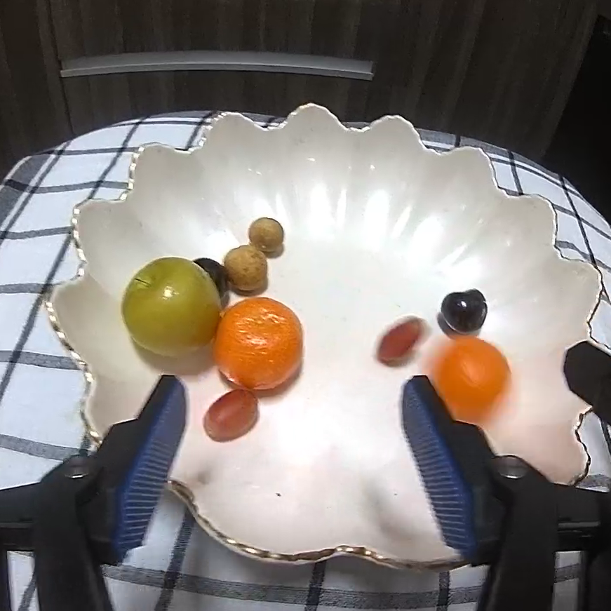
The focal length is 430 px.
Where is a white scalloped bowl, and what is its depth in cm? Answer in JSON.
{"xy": [390, 224], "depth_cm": 29.7}
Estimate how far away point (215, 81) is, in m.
0.71
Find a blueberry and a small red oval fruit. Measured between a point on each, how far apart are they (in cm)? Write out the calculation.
Blueberry: pixel (464, 310), depth: about 23.3 cm
Small red oval fruit: pixel (234, 411), depth: about 18.9 cm
Offset in the image plane: about 13.1 cm
Depth offset = 23.3 - 18.9 = 4.4 cm
Total distance = sqrt(offset in the image plane^2 + depth offset^2) = sqrt(13.1^2 + 4.4^2) = 13.8 cm
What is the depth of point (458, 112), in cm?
76.4
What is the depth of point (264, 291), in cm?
25.6
